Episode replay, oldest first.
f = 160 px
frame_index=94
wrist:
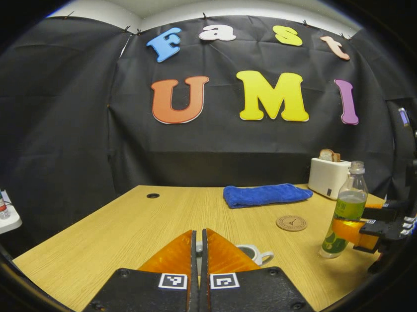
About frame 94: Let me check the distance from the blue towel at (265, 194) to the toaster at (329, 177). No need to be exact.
approx. 27 cm

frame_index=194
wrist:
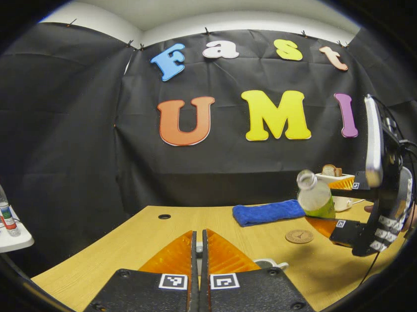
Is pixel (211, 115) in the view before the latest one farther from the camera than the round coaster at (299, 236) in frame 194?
yes

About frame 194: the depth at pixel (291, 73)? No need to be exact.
approx. 71 cm

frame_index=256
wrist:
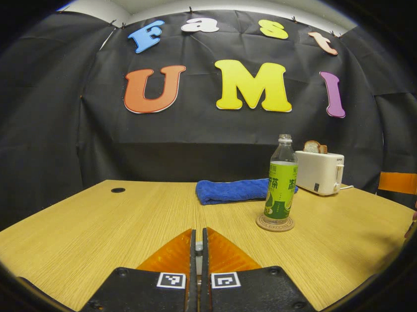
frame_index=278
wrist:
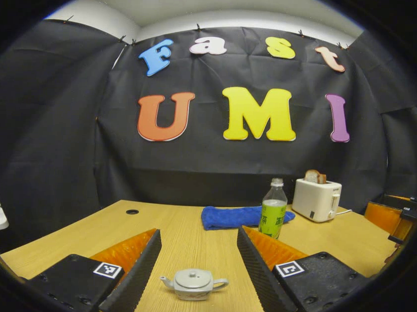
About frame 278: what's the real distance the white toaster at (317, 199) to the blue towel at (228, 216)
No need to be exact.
approx. 33 cm

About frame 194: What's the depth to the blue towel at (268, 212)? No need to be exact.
approx. 54 cm

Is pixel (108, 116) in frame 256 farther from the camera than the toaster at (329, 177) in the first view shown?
yes

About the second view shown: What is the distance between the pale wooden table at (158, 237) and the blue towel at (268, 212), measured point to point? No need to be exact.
approx. 41 cm

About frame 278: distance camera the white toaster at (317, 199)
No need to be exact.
approx. 44 cm

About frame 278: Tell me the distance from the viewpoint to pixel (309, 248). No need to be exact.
approx. 28 cm

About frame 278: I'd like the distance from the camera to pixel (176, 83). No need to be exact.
approx. 77 cm

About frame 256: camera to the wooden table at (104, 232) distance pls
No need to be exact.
approx. 23 cm

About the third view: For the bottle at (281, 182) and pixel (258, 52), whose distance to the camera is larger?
pixel (258, 52)

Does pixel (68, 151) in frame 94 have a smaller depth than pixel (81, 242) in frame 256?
no

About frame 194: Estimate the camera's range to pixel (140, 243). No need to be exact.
approx. 36 cm

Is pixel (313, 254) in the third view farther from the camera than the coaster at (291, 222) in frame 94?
no

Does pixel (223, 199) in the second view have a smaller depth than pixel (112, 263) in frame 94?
no

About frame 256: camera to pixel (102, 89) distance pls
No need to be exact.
approx. 63 cm

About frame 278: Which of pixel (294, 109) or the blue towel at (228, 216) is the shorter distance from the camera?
the blue towel at (228, 216)

